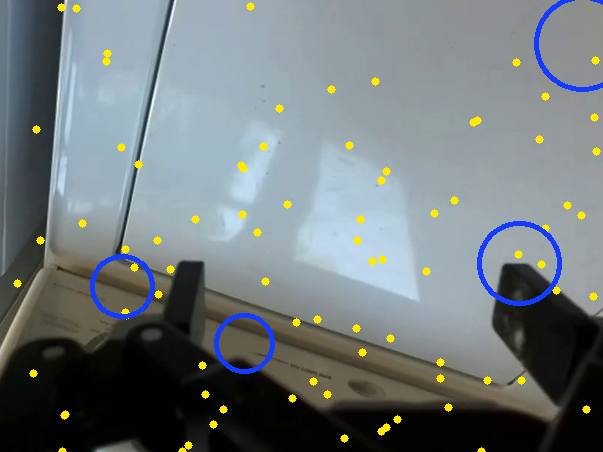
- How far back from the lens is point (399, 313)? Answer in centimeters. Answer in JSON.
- {"value_cm": 64.7}
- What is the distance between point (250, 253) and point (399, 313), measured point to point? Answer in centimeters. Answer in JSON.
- {"value_cm": 18.8}
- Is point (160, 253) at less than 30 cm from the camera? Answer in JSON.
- {"value": false}
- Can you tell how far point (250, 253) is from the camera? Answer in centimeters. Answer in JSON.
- {"value_cm": 60.6}
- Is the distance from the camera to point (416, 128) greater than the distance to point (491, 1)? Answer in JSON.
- {"value": true}
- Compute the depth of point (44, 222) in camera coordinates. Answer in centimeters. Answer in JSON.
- {"value_cm": 71.0}
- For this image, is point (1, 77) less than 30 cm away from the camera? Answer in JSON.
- {"value": false}
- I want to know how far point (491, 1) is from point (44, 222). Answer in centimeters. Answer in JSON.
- {"value_cm": 59.2}
